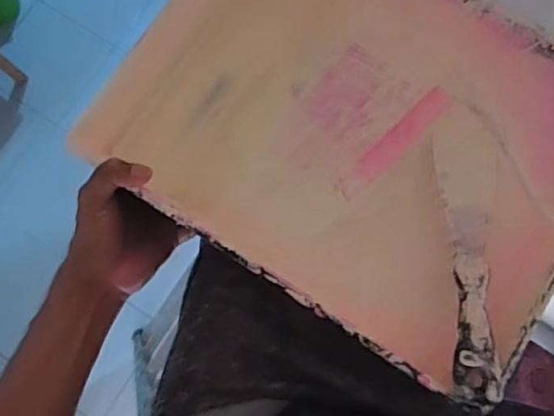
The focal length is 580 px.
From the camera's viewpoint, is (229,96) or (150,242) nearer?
(150,242)

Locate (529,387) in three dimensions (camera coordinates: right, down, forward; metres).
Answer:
(0.656, 0.461, 1.568)

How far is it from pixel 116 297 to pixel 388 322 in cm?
20.2

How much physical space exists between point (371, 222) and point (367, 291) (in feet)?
0.173

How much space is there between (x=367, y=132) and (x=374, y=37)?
8.6 cm

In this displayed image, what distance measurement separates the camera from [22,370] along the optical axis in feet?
1.295

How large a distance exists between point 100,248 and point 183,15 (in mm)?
199

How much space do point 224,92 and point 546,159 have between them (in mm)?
272

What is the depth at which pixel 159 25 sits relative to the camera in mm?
449

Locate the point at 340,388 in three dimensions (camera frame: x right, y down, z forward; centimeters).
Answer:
(4.4, 12.5, 42.0)

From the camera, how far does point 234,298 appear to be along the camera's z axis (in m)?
0.440

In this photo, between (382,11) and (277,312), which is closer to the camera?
(277,312)

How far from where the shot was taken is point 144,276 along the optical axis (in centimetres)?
46.0

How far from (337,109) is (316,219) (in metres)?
0.094

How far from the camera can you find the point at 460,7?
1.551ft

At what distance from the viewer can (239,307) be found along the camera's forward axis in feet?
1.435

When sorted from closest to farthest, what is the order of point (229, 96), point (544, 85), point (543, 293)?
1. point (543, 293)
2. point (544, 85)
3. point (229, 96)

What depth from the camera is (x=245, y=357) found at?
0.424 meters

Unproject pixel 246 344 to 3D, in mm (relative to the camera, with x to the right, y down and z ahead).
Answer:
(-22, 97, 428)

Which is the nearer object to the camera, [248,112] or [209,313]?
[209,313]

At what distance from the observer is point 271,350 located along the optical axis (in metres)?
0.428

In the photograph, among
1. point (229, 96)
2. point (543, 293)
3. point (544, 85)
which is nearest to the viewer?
point (543, 293)

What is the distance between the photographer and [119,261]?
43.7 centimetres
